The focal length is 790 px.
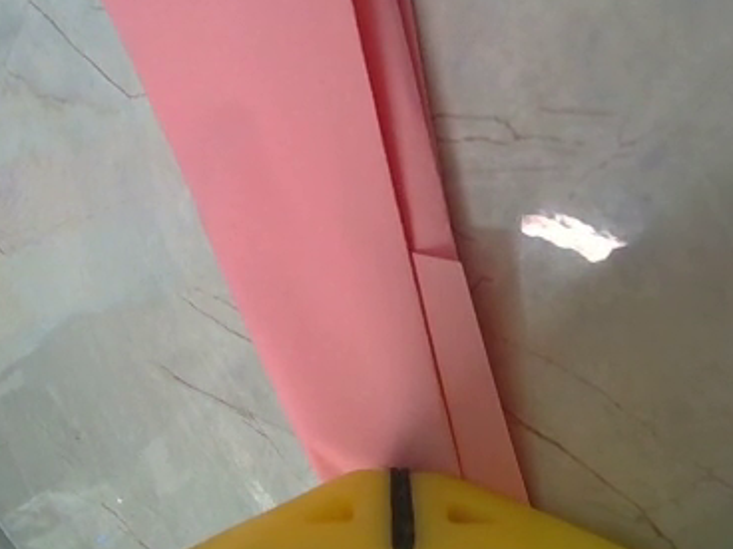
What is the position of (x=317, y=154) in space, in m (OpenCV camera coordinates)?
(-0.005, -0.013, 0.085)

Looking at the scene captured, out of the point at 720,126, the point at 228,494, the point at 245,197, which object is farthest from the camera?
the point at 228,494

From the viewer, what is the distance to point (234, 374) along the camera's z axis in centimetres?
12.0

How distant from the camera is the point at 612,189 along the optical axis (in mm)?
60

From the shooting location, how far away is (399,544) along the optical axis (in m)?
0.074

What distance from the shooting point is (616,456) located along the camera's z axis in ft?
0.232

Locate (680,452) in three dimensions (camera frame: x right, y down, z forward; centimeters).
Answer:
(2.6, 1.5, 6.6)

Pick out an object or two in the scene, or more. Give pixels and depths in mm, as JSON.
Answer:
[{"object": "plane", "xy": [265, 76], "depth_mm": 86}]

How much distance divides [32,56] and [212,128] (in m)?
0.052

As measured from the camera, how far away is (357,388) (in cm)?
9.5

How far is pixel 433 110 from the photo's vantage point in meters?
0.071

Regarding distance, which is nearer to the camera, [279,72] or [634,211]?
[634,211]

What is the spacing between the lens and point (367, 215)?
82mm

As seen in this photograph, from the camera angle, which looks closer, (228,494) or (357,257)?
(357,257)

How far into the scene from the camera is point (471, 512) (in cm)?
8.0

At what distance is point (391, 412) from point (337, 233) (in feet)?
0.072
